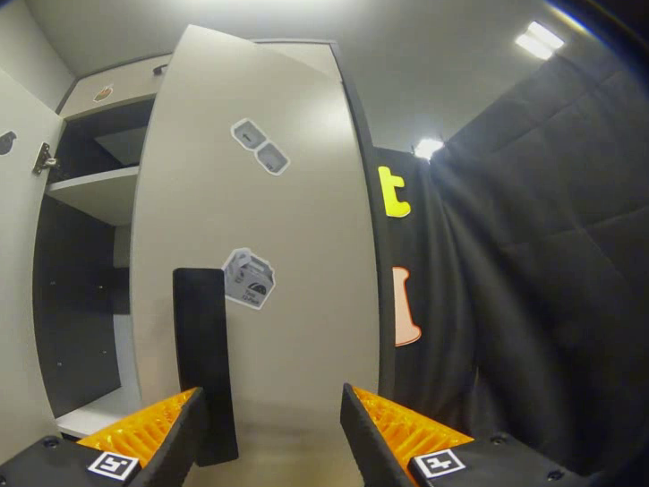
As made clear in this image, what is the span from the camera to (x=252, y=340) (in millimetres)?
230

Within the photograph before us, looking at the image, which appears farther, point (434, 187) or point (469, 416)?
point (434, 187)

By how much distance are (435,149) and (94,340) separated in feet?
5.035

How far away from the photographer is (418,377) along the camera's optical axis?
0.896 metres

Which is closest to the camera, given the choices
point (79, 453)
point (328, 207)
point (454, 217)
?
point (79, 453)

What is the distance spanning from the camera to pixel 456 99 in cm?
161.7

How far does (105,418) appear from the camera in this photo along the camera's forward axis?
0.311 meters

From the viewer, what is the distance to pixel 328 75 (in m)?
0.381

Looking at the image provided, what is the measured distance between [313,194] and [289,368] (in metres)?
0.197

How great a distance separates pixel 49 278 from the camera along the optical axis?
1.071 feet

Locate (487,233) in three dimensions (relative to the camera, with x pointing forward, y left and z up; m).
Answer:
(0.960, -0.617, 0.058)

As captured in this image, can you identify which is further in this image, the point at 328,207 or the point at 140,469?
the point at 328,207

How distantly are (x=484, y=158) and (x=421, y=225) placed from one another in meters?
0.417

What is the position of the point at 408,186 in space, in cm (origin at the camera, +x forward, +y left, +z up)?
(121.0, -37.6, 28.5)

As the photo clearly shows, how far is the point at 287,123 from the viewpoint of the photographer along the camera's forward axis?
30.7 centimetres

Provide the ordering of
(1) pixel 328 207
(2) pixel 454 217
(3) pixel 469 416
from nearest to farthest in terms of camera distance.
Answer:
1. (1) pixel 328 207
2. (3) pixel 469 416
3. (2) pixel 454 217

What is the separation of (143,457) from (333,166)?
32.7cm

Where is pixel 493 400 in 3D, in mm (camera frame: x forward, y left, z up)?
(772, -662, -609)

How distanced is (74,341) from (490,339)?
1239 millimetres

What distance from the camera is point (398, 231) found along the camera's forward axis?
108.9 centimetres

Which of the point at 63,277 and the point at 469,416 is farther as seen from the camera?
the point at 469,416

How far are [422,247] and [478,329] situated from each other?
426 millimetres

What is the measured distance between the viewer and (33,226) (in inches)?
11.10
